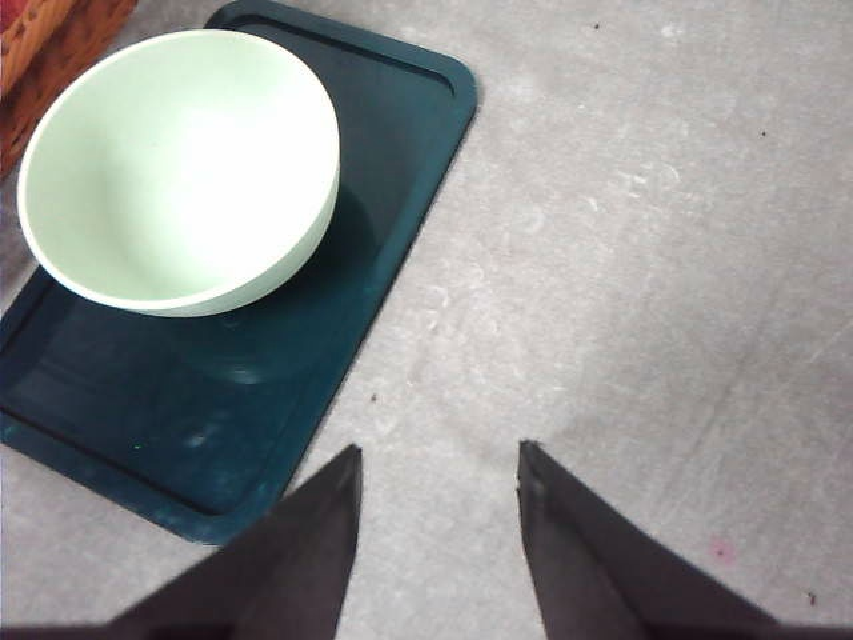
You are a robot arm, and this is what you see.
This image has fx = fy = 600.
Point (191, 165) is 1.7 cm above the floor.
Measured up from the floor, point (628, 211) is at 0.0 cm.
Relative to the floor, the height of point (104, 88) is 5.7 cm.
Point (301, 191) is 1.8 cm above the floor.
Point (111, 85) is 5.7 cm above the floor.
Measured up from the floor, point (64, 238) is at 5.1 cm.
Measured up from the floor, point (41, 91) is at 2.4 cm.
